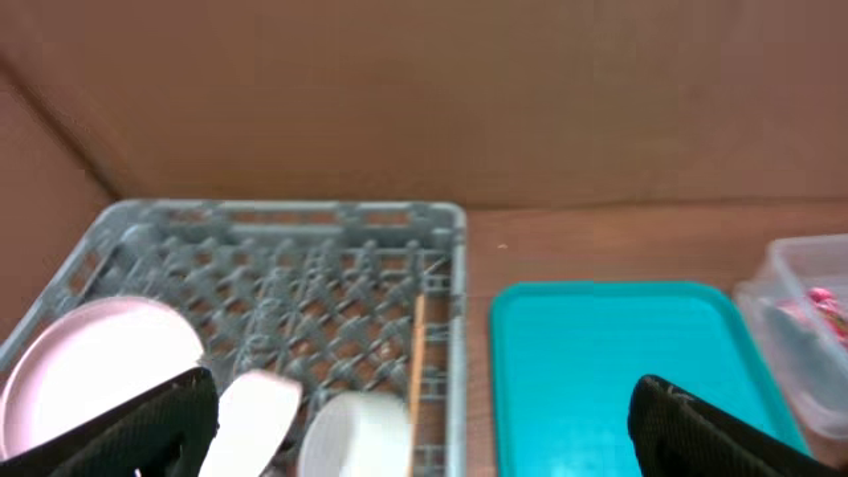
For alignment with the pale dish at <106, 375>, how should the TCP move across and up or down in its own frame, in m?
To line the gripper up with the pale dish at <106, 375> in its own frame, it should move 0.292 meters to the left and 0.212 meters down.
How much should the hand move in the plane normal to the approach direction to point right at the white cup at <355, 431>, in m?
The alignment correction needed for the white cup at <355, 431> in the gripper's frame is 0.057 meters to the left and 0.226 meters down.
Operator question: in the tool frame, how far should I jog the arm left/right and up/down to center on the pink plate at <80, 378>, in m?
The in-plane displacement from the gripper axis to the pink plate at <80, 378> amounts to 0.301 meters to the left and 0.200 meters down.
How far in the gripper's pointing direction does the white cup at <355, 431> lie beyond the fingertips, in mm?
Approx. 178 millimeters.
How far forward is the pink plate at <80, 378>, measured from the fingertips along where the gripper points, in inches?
The pink plate at <80, 378>: 8.2 inches.
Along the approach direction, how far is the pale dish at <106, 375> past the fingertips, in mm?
Roughly 225 millimeters.
